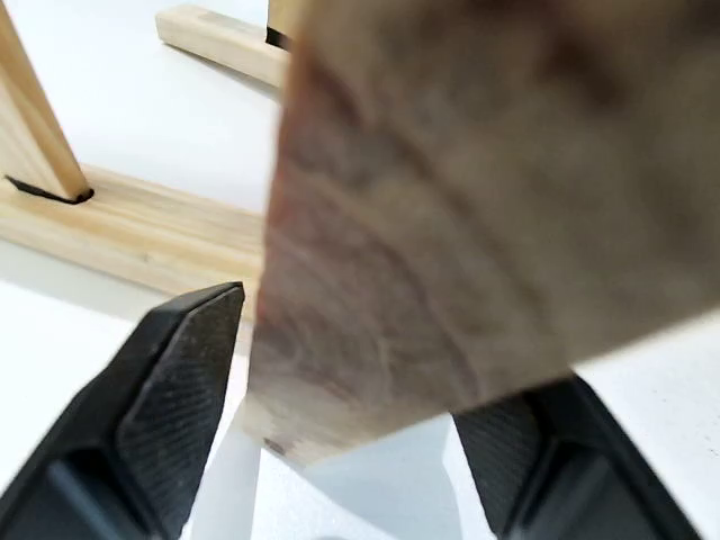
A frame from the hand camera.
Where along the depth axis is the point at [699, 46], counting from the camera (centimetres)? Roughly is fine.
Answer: Approximately 3 cm.
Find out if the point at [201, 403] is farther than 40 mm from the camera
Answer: Yes.
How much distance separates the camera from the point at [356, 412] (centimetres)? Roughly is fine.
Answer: Approximately 7 cm.
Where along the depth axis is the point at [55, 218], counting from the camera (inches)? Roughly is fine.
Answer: Approximately 6 in.
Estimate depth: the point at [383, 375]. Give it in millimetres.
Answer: Approximately 61 mm.
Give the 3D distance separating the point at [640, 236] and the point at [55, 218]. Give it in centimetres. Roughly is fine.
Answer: Approximately 19 cm.
